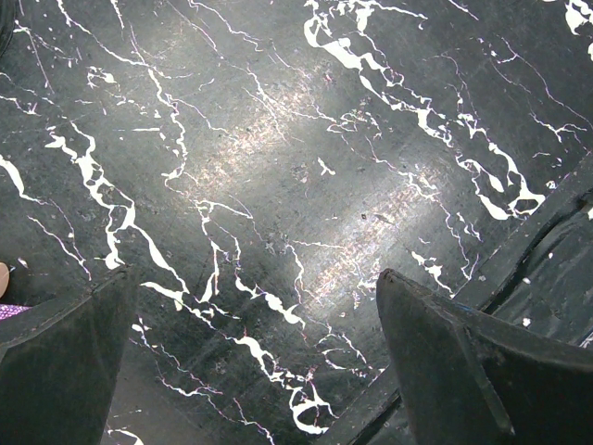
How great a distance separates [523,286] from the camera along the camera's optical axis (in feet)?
1.017

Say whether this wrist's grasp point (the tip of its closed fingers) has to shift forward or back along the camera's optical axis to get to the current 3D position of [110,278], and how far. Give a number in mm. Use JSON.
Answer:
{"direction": "back", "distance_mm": 27}

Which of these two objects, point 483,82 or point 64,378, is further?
point 483,82

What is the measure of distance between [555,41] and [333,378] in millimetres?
300

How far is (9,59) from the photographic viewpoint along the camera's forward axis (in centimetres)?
25.9

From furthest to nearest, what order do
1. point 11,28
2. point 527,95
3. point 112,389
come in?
point 527,95 > point 11,28 > point 112,389

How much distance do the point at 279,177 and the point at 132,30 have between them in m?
0.146

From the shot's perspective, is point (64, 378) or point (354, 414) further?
point (354, 414)

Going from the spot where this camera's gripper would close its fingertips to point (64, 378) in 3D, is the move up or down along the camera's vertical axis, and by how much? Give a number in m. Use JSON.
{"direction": "down", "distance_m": 0.018}

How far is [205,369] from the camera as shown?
0.272 meters

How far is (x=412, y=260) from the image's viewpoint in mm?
296

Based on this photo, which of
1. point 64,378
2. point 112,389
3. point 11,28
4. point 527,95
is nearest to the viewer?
point 64,378

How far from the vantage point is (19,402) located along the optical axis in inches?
2.85

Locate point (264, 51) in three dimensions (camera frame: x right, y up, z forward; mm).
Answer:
(-23, 122, 285)

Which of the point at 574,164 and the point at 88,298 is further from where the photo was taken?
the point at 574,164

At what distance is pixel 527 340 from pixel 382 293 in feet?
0.205

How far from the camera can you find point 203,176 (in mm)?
276

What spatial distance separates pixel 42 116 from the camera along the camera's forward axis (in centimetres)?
26.1

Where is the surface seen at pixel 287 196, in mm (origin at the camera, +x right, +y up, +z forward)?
(-7, 19, 284)

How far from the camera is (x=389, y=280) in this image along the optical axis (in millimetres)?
139

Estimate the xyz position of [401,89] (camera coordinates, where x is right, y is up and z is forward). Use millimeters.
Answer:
(76, 97, 298)

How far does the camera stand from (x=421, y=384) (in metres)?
0.112

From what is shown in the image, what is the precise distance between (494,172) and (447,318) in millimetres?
242

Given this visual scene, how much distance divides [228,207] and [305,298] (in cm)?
8.4

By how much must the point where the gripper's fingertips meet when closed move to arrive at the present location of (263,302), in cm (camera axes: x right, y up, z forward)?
(-0.8, -3.7, 13.1)

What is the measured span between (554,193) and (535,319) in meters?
0.095

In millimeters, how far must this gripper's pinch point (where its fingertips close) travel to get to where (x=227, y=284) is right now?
134
